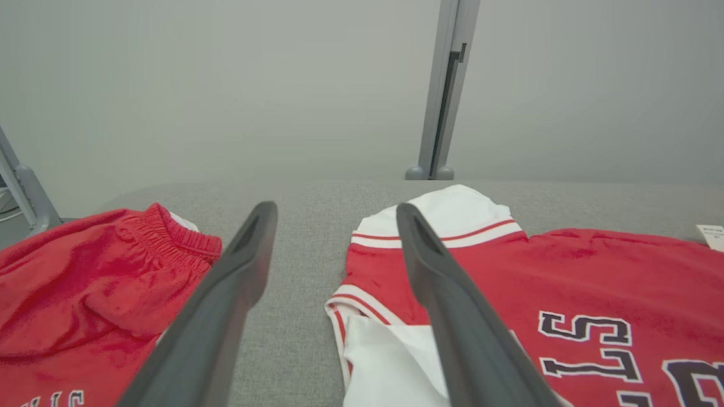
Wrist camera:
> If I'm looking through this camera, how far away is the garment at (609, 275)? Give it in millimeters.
It's about 272 mm away.
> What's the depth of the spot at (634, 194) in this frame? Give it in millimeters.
414 mm.
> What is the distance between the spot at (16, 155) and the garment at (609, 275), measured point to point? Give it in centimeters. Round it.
Around 115 cm.
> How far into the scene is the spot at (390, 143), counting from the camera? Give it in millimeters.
686 mm or so.
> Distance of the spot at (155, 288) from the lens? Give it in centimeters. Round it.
Its depth is about 22 cm.
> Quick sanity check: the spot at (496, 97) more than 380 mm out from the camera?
yes
